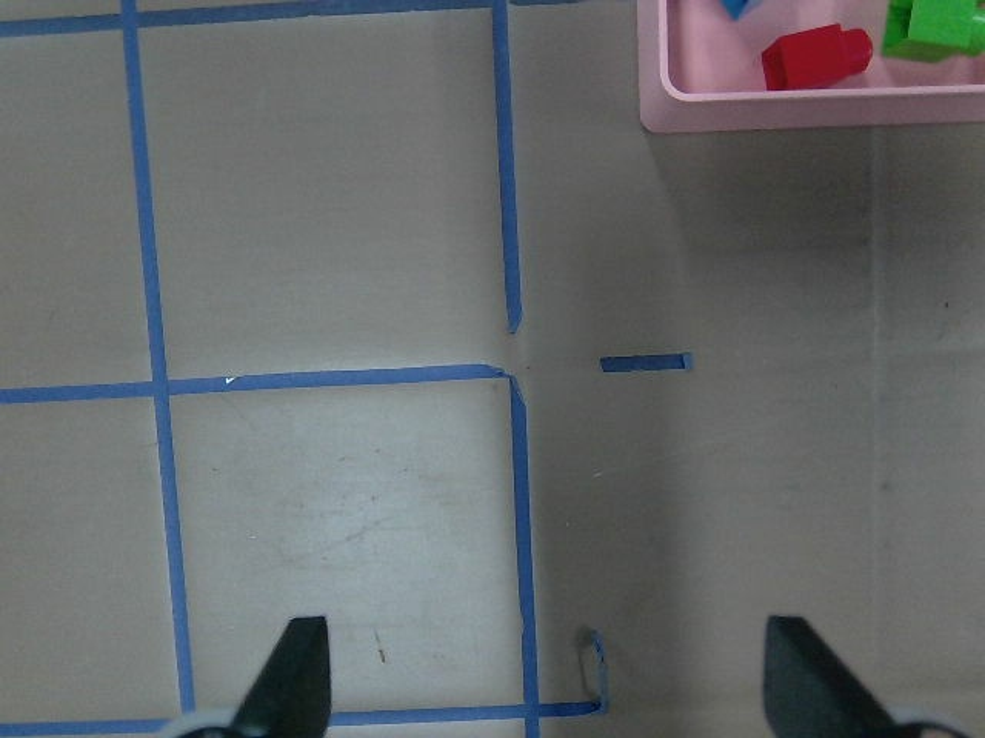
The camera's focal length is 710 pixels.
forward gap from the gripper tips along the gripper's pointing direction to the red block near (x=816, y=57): 293 mm
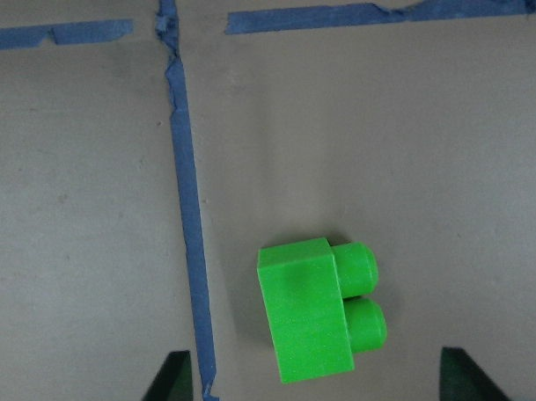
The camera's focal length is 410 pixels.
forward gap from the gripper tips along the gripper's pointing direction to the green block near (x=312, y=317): 37 mm
